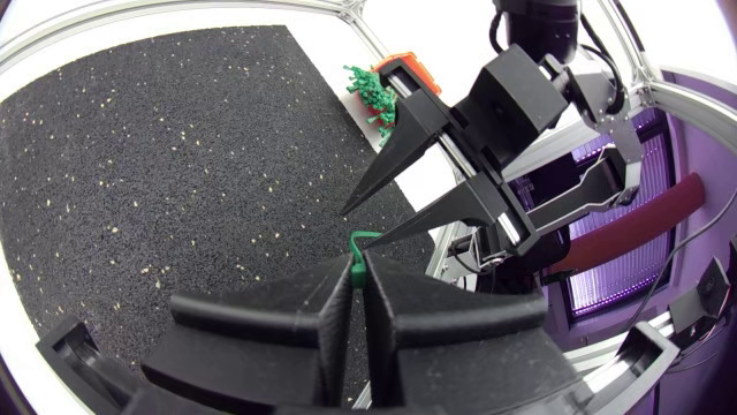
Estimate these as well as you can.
[INFO] spatial distance the point at (445,243) to the point at (241,52) (cm): 54.5
[INFO] estimated depth of the point at (228,272) (cm): 24.1
[INFO] the point at (184,29) or the point at (445,243) in front: point at (184,29)
[INFO] sensor-to-point at (222,142) distance (cm): 29.3
[INFO] closer: the point at (343,228) or the point at (316,91): point at (343,228)
[INFO] the point at (222,142) → the point at (343,228) length (cm): 20.8
[INFO] depth of the point at (241,52) (cm): 36.7
